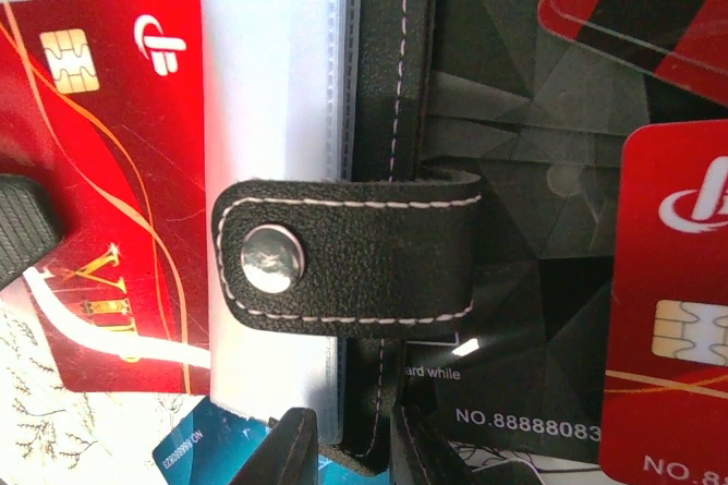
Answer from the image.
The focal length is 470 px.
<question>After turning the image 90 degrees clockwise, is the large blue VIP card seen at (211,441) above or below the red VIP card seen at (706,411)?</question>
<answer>above</answer>
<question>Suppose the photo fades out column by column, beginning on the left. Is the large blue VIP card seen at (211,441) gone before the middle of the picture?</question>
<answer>yes</answer>
